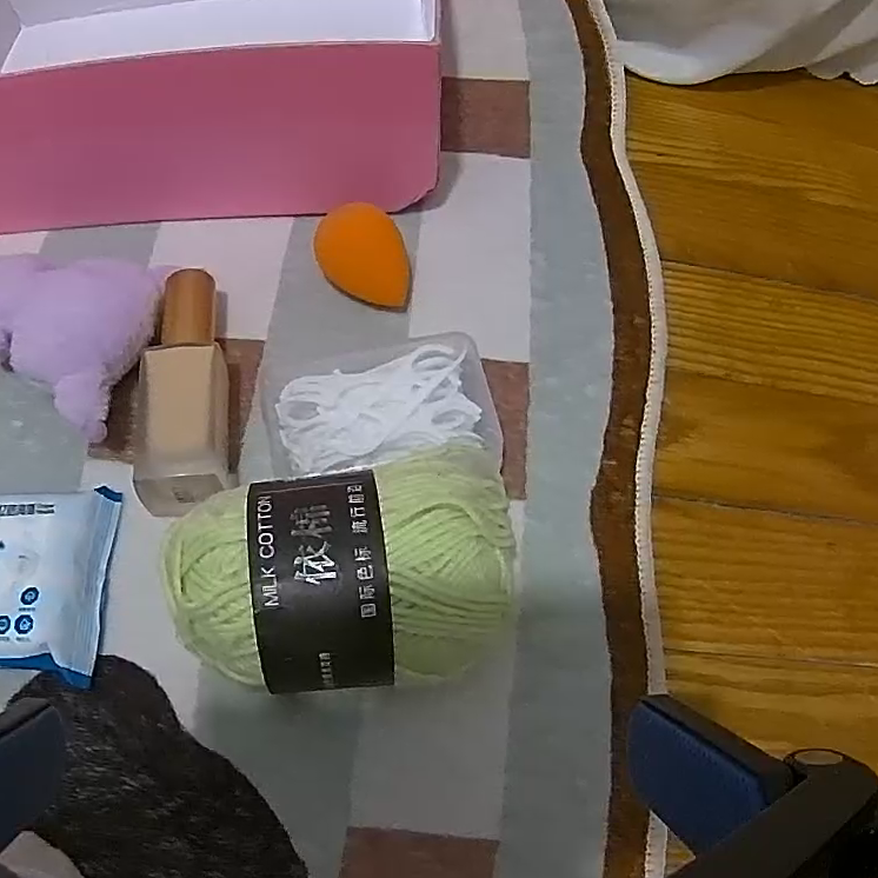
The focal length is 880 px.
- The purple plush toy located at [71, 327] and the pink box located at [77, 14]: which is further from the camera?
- That's the pink box.
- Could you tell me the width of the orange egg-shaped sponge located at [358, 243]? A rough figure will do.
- Approximately 4cm.
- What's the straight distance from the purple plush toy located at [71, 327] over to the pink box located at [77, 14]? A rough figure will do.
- Roughly 30cm in a straight line.
